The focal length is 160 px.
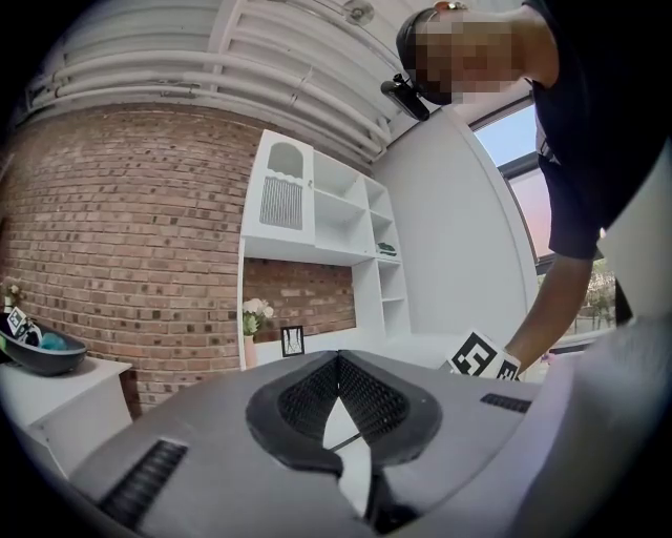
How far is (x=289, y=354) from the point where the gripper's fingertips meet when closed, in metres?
0.790

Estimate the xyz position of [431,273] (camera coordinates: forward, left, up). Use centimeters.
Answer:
(123.1, -79.3, -4.9)

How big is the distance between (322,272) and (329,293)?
0.507 ft

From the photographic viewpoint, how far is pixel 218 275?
28.57 inches

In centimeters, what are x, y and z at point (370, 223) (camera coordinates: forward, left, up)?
(102.6, -21.8, 29.9)

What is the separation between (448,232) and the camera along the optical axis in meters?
1.129

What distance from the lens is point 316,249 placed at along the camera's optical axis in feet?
2.536

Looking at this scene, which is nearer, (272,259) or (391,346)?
(272,259)

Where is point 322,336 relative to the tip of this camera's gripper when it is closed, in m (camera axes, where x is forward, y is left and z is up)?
(0.799, 0.096, -0.362)

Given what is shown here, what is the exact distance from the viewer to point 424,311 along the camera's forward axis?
124.2 centimetres

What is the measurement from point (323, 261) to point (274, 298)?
0.374m

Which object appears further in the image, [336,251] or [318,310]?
[318,310]

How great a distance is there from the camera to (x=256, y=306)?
0.664 m

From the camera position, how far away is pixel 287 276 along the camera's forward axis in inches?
37.34

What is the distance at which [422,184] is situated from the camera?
1.312m

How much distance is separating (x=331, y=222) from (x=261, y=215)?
622mm

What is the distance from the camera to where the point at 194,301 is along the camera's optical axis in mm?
627

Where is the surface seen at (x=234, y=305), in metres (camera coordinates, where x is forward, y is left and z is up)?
(0.740, 0.541, -0.197)

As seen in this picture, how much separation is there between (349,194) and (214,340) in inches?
51.49

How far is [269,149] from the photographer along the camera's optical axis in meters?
0.674

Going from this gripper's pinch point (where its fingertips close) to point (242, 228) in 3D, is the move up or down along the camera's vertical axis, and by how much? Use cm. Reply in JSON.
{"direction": "up", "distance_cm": 21.3}

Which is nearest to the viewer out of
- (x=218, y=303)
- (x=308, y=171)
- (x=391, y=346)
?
(x=218, y=303)

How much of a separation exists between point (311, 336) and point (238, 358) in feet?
1.358

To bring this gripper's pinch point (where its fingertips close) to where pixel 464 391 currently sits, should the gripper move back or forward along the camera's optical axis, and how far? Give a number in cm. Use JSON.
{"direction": "back", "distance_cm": 6.6}

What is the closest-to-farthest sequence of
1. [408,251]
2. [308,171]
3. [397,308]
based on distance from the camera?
1. [308,171]
2. [397,308]
3. [408,251]

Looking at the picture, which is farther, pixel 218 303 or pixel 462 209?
pixel 462 209

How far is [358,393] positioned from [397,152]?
2143 mm
